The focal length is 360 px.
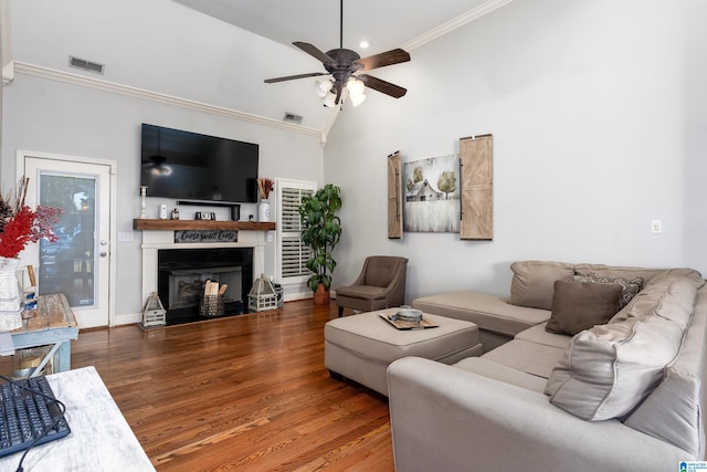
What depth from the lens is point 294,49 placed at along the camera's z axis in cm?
509

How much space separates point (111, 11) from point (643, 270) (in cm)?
573

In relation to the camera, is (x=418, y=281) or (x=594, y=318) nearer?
(x=594, y=318)

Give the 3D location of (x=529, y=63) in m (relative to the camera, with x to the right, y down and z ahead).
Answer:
(1.88, -1.84, 3.80)

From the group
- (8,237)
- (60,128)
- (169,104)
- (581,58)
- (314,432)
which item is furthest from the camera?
(169,104)

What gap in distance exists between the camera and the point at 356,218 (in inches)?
235

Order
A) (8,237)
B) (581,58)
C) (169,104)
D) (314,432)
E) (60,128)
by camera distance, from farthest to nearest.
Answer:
(169,104) > (60,128) > (581,58) > (314,432) > (8,237)

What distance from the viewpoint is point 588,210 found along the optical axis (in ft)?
11.2

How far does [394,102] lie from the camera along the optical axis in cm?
526

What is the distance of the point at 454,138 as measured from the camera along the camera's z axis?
4.50 m

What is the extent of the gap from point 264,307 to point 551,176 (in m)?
4.21

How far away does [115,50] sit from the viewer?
415 cm

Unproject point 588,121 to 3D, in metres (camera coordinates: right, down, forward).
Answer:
(2.25, -1.10, 3.42)

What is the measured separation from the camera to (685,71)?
2902 mm

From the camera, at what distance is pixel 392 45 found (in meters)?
4.99

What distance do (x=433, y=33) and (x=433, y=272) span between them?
10.3 ft

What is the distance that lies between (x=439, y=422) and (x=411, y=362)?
255mm

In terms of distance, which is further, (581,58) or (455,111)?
(455,111)

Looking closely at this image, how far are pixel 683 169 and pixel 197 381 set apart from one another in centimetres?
433

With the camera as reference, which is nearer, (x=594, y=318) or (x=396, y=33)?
(x=594, y=318)

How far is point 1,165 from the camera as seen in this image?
3822mm

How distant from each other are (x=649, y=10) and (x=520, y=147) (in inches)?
57.6

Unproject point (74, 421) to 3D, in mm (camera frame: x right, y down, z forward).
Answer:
(-719, 479, 918)
